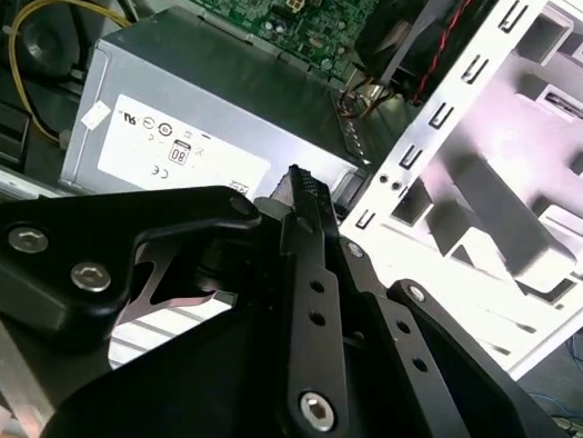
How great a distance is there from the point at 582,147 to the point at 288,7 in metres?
0.268

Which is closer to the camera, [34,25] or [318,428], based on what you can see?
[318,428]

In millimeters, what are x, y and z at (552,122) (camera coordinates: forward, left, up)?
(364, -211, 78)

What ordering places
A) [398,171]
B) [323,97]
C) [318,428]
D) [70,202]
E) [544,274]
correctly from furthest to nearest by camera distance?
1. [323,97]
2. [544,274]
3. [398,171]
4. [70,202]
5. [318,428]

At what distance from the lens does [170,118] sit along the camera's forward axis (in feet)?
0.676

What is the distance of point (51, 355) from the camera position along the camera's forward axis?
70 millimetres

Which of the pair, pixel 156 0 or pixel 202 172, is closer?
pixel 202 172

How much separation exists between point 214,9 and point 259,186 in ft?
0.533

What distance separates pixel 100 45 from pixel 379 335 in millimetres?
172

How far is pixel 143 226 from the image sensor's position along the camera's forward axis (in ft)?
0.302

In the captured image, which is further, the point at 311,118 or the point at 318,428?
the point at 311,118

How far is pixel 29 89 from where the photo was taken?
0.323m

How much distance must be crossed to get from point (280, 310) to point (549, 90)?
326 millimetres

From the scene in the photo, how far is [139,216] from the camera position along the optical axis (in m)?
0.094

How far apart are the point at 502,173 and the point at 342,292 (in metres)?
0.327

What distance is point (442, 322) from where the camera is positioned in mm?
112

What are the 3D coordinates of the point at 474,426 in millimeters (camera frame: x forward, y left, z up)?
(96, -40, -45)

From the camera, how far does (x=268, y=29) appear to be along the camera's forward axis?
314 mm

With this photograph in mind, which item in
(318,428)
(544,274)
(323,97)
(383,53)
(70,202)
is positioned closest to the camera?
(318,428)

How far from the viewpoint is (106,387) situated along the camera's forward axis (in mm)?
61

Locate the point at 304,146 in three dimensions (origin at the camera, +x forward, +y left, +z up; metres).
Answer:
(0.213, -0.006, 0.035)

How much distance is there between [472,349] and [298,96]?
206 millimetres

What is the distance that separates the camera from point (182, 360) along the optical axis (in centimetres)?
7.2
